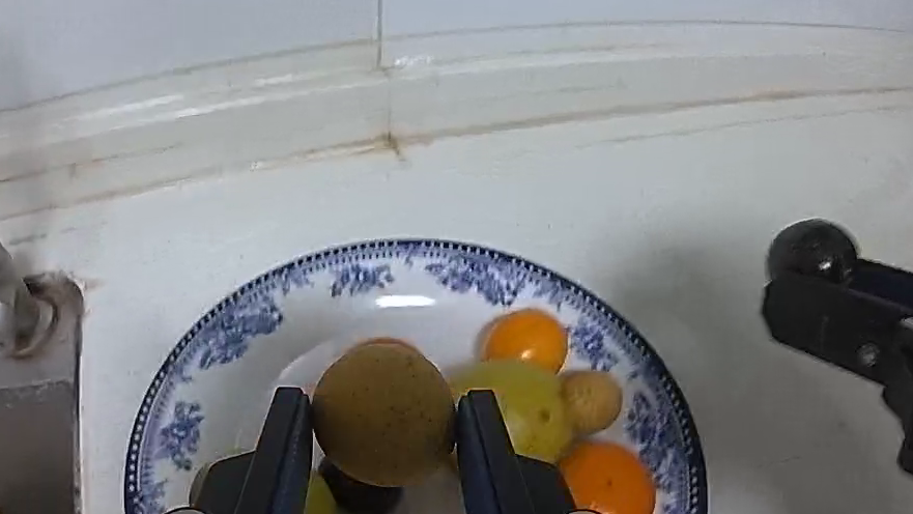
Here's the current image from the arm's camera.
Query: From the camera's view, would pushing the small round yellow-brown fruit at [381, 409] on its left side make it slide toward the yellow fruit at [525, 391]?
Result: Yes
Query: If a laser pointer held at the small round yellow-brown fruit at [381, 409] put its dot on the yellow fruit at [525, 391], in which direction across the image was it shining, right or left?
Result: Right
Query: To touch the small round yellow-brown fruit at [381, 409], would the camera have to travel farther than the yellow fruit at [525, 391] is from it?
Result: No
